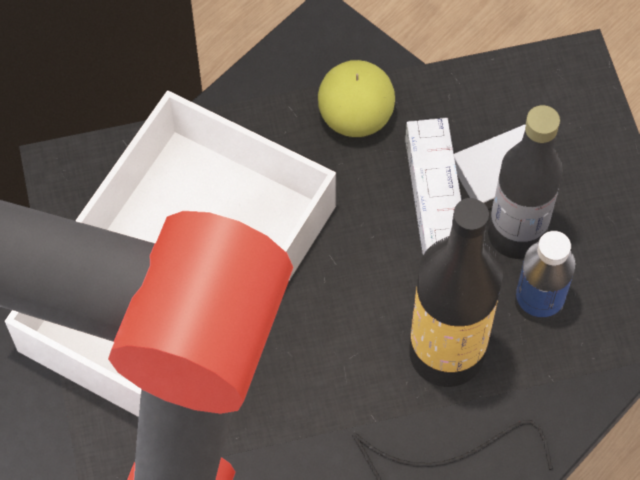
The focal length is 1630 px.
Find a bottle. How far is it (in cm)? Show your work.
Position in the image: (527, 186)
Opposite edges: (499, 175), (558, 188)
Apparent size = √((558 - 499)² + (188 - 175)²) = 60 px
Actual size ≈ 5.8 cm
Distance from the camera = focal length · actual size / apparent size = 1630 · 5.8 / 60 = 157.6 cm
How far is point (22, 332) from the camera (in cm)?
157.9
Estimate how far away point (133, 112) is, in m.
2.261
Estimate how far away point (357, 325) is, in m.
1.658
